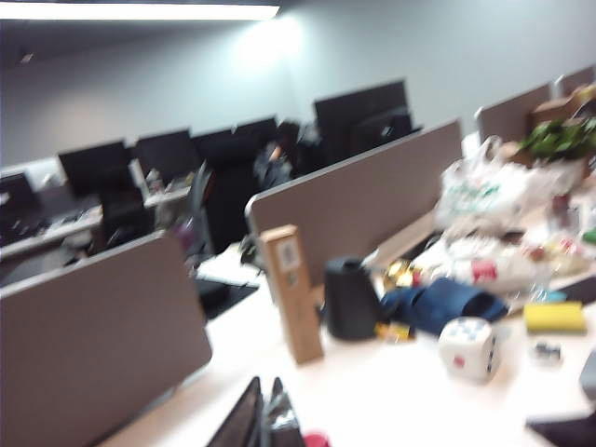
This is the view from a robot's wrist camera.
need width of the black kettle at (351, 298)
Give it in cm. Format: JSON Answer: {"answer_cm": 12.1}
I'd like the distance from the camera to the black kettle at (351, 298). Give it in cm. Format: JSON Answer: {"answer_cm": 92.7}
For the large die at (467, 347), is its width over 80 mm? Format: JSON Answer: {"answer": true}
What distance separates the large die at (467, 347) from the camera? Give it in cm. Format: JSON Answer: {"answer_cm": 72.3}
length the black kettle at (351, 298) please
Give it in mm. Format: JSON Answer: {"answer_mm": 185}
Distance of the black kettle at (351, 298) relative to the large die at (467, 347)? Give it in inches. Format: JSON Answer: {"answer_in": 10.8}
